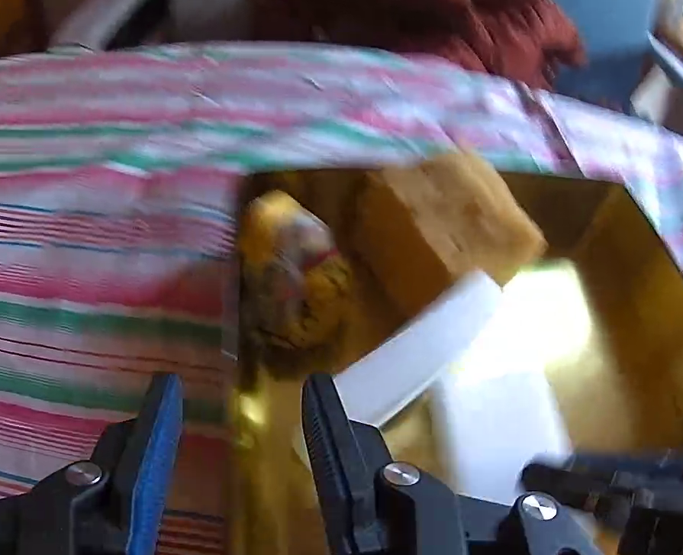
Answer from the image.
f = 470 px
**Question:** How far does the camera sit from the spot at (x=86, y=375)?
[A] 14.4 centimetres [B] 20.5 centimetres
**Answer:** [B] 20.5 centimetres

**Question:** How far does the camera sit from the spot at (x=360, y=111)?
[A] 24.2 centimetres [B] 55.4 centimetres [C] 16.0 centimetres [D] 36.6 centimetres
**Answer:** [D] 36.6 centimetres

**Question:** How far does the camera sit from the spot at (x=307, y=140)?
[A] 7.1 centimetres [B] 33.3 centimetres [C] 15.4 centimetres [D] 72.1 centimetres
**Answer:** [B] 33.3 centimetres

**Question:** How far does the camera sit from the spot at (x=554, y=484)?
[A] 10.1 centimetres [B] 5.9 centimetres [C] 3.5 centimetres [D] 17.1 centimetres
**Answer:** [D] 17.1 centimetres

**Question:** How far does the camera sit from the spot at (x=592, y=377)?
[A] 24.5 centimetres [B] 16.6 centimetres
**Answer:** [A] 24.5 centimetres

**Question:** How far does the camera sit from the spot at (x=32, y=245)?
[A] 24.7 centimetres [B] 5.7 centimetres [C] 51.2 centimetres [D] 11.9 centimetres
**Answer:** [A] 24.7 centimetres

